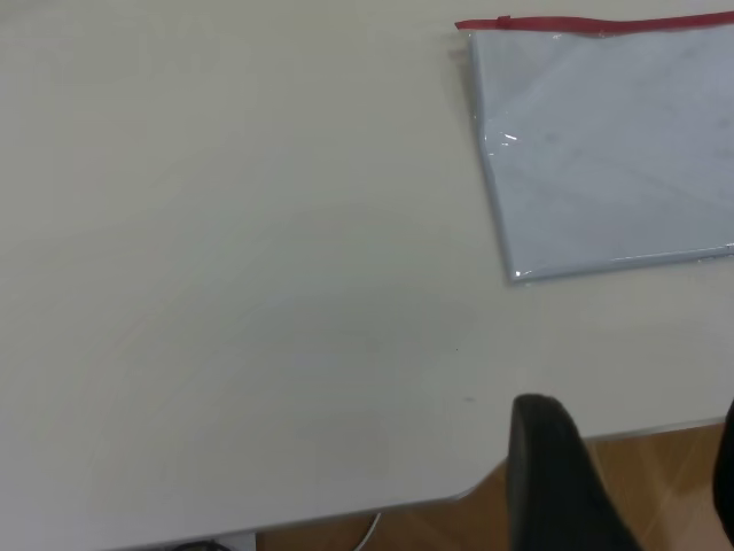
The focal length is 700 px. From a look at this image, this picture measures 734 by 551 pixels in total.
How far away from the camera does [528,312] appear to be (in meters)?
0.507

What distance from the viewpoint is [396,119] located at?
0.577 meters

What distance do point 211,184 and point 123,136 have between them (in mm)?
87

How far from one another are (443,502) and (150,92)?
15.74 inches

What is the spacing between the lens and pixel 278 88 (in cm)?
58.9

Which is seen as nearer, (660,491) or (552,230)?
(552,230)

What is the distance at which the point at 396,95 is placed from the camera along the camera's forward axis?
587mm

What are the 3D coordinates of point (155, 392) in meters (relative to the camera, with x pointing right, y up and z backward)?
(-0.149, -0.073, -0.479)

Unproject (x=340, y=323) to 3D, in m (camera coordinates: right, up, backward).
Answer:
(-0.025, -0.028, -0.502)

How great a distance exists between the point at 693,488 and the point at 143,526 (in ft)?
3.365

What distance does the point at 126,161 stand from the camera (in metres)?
0.558

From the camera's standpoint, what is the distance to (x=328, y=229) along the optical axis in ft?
1.753

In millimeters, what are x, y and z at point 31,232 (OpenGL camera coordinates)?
(-257, 39, -532)

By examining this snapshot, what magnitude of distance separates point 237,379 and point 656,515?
94.2cm

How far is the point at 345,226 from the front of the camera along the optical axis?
0.535 metres

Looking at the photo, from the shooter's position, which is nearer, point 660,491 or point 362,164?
point 362,164

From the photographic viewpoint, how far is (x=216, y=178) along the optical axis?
21.74 inches

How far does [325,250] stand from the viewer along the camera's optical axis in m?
0.527

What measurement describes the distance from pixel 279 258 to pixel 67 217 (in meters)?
0.165

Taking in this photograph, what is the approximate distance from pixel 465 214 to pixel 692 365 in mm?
193

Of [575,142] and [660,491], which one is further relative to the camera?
[660,491]
